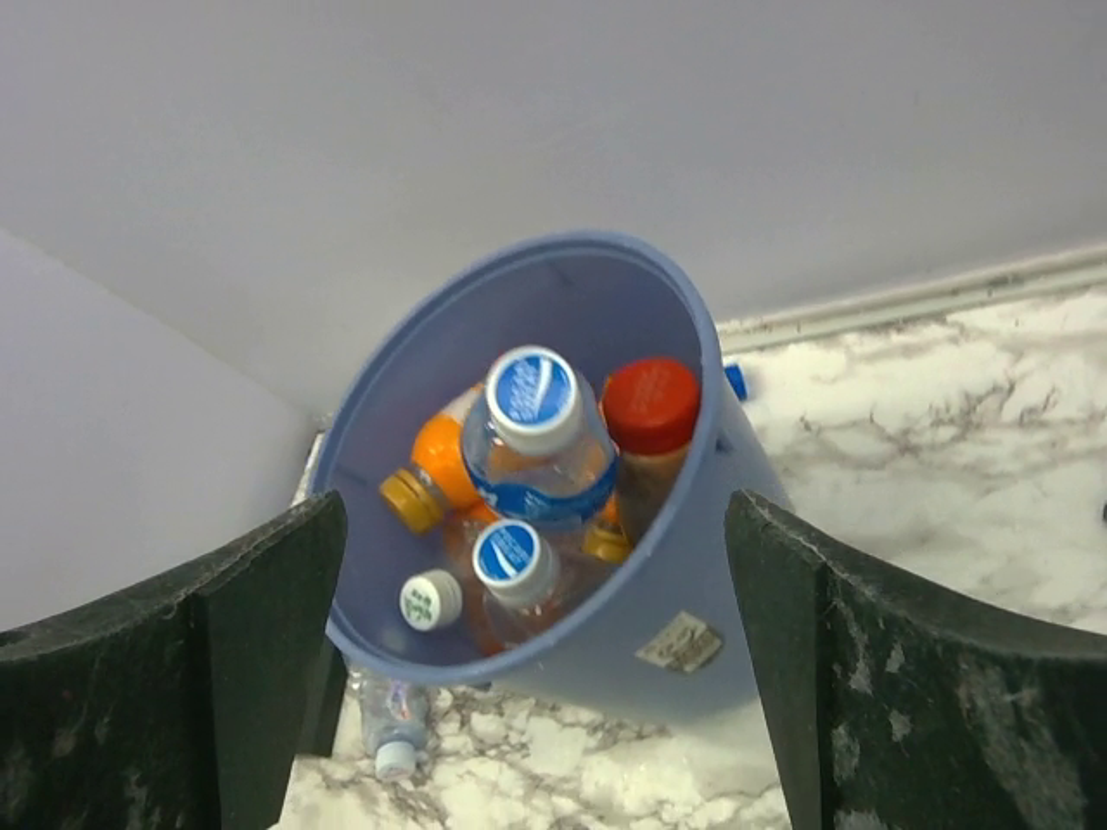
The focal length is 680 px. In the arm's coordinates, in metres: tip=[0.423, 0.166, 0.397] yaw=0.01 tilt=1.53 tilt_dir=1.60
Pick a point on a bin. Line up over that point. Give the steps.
Bin: pixel (654, 652)
Spot straight below the gripper: (875, 777)
Error right in the picture ≈ -0.054 m
Error up in the picture ≈ 0.032 m
Picture right, in the arm's axes = (cos(yaw), sin(yaw)) = (cos(0.01), sin(0.01)) = (1.000, 0.010)
Picture up, in the arm's axes = (-sin(yaw), cos(yaw)) = (-0.010, 1.000)
Move = error right * picture right + error up * picture up = -0.054 * (1.000, 0.010) + 0.032 * (-0.010, 1.000) = (-0.054, 0.031) m
New position = tip + move = (0.423, 0.166) + (-0.054, 0.031) = (0.369, 0.197) m
Length of the move = sqrt((-0.054)^2 + 0.031^2) = 0.062 m
Lined up before the move (within 0.02 m)? 0.062 >= 0.02, so no
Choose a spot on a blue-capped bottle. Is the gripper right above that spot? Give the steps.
Blue-capped bottle: pixel (537, 445)
Spot straight below the gripper: (875, 777)
Error right in the picture ≈ -0.027 m
Error up in the picture ≈ 0.054 m
Picture right, in the arm's axes = (cos(yaw), sin(yaw)) = (cos(0.01), sin(0.01)) = (1.000, 0.010)
Picture up, in the arm's axes = (-sin(yaw), cos(yaw)) = (-0.010, 1.000)
Move = error right * picture right + error up * picture up = -0.027 * (1.000, 0.010) + 0.054 * (-0.010, 1.000) = (-0.028, 0.054) m
New position = tip + move = (0.423, 0.166) + (-0.028, 0.054) = (0.395, 0.220) m
Length of the move = sqrt((-0.028)^2 + 0.054^2) = 0.061 m
Lined up (within 0.02 m)? 0.061 >= 0.02, so no
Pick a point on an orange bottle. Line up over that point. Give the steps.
Orange bottle: pixel (428, 488)
Spot straight below the gripper: (875, 777)
Error right in the picture ≈ -0.172 m
Error up in the picture ≈ 0.139 m
Picture right, in the arm's axes = (cos(yaw), sin(yaw)) = (cos(0.01), sin(0.01)) = (1.000, 0.010)
Picture up, in the arm's axes = (-sin(yaw), cos(yaw)) = (-0.010, 1.000)
Move = error right * picture right + error up * picture up = -0.172 * (1.000, 0.010) + 0.139 * (-0.010, 1.000) = (-0.173, 0.137) m
New position = tip + move = (0.423, 0.166) + (-0.173, 0.137) = (0.250, 0.303) m
Length of the move = sqrt((-0.173)^2 + 0.137^2) = 0.221 m
Lined up before the move (within 0.02 m)? 0.221 >= 0.02, so no
